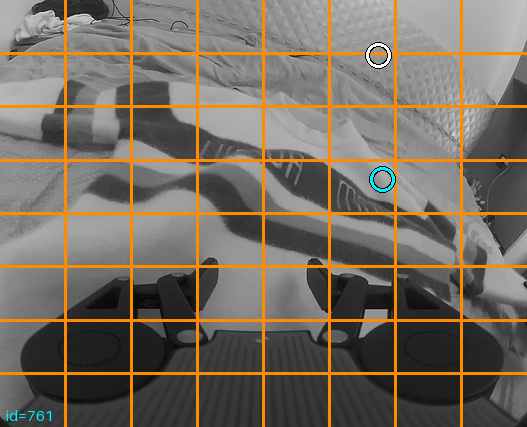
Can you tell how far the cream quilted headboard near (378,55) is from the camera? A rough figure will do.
roughly 77 cm
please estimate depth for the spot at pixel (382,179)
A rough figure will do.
roughly 35 cm
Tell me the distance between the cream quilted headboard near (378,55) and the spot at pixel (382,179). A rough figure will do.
roughly 75 cm
